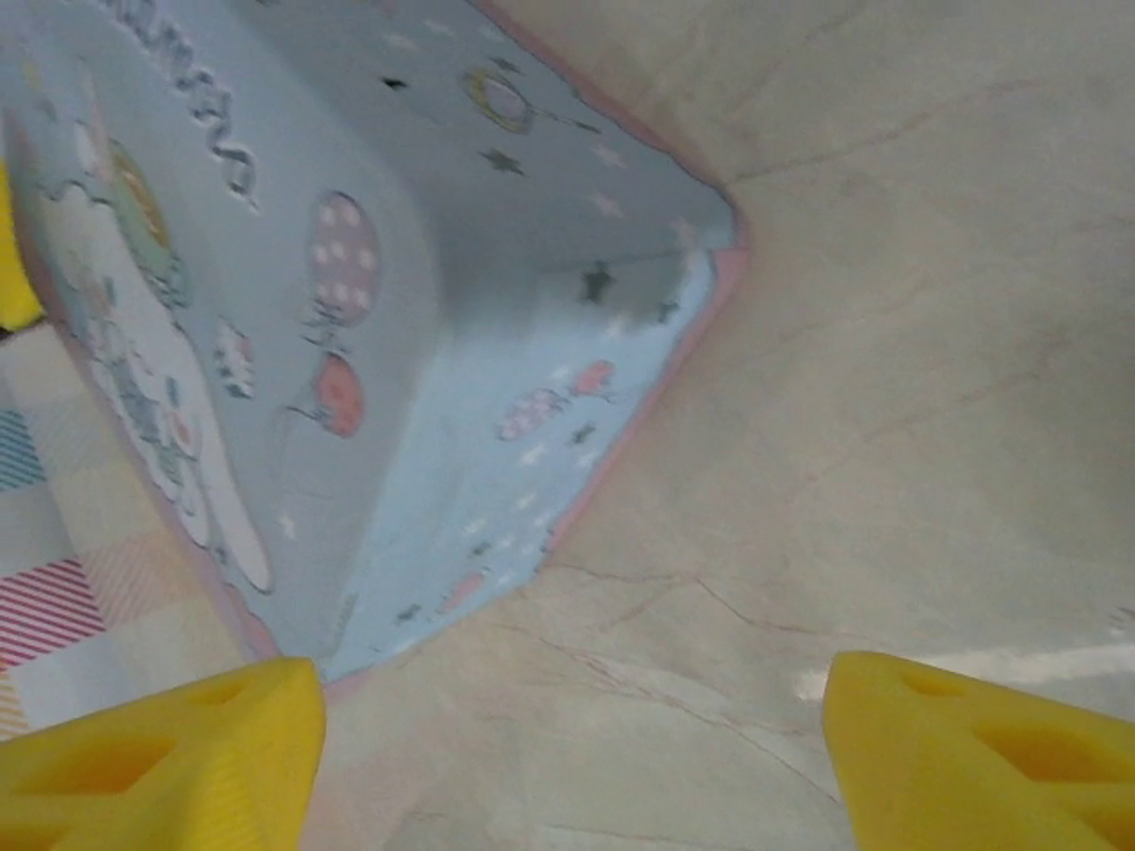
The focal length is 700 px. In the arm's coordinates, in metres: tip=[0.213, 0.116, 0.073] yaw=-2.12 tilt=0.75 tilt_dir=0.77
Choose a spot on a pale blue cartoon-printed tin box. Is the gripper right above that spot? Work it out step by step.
Pale blue cartoon-printed tin box: at (376, 284)
Spot straight below the gripper: (790, 529)
Error right in the picture ~ -0.027 m
Error up in the picture ~ 0.053 m
Picture right, in the arm's axes = (cos(yaw), sin(yaw)) = (cos(-2.12), sin(-2.12)) = (-0.522, -0.853)
Picture up, in the arm's axes = (-sin(yaw), cos(yaw)) = (0.853, -0.522)
Move = error right * picture right + error up * picture up = -0.027 * (-0.522, -0.853) + 0.053 * (0.853, -0.522) = (0.059, -0.005) m
New position = tip + move = (0.213, 0.116) + (0.059, -0.005) = (0.272, 0.111) m
Distance to move = sqrt(0.059**2 + (-0.005)**2) = 0.059 m
Lined up (within 0.02 m)? 0.059 >= 0.02, so no
